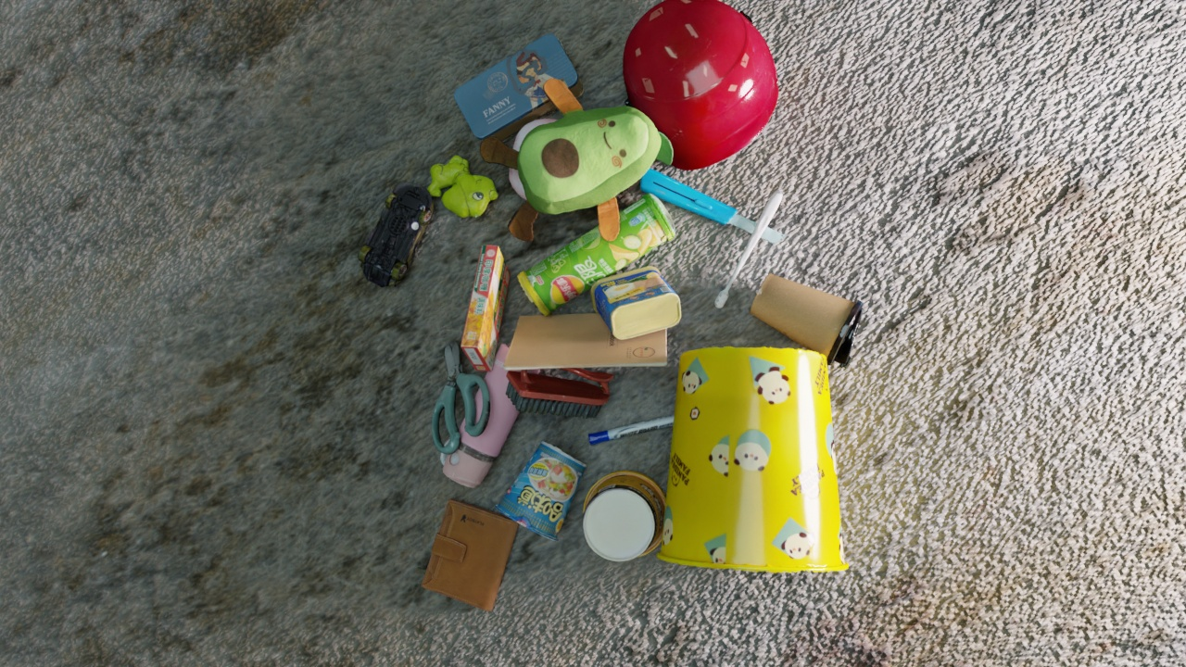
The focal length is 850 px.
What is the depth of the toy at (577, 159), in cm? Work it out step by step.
Edges: (481, 154), (674, 154)
Real span across the view ≈ 25.6 cm
Apparent span = 674 - 481 = 193 px
Distance from the camera = focal length * real span / apparent span = 850 * 25.6 / 193 = 112.7 cm
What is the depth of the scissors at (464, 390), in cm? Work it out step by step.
Edges: (458, 344), (438, 451)
Real span across the view ≈ 15.0 cm
Apparent span = sqrt((458 - 438)^2 + (451 - 344)^2) = 109 px
Distance from the camera = focal length * real span / apparent span = 850 * 15.0 / 109 = 117.0 cm
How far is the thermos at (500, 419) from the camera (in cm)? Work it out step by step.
Edges: (508, 351), (442, 473)
Real span across the view ≈ 19.3 cm
Apparent span = sqrt((508 - 442)^2 + (473 - 351)^2) = 139 px
Distance from the camera = focal length * real span / apparent span = 850 * 19.3 / 139 = 118.0 cm
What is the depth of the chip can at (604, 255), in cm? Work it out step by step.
Edges: (528, 298), (667, 211)
Real span across the view ≈ 22.5 cm
Apparent span = sqrt((667 - 528)^2 + (298 - 211)^2) = 164 px
Distance from the camera = focal length * real span / apparent span = 850 * 22.5 / 164 = 116.6 cm
